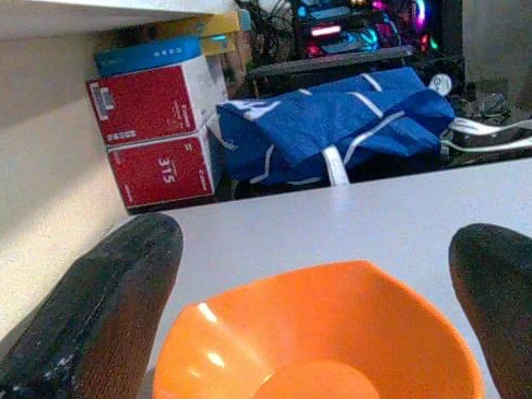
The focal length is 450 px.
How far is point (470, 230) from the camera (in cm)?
9.5
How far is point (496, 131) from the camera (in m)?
0.747
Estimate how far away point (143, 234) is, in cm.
8.8
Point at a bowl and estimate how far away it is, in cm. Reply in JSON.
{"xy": [323, 366], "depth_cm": 32.5}
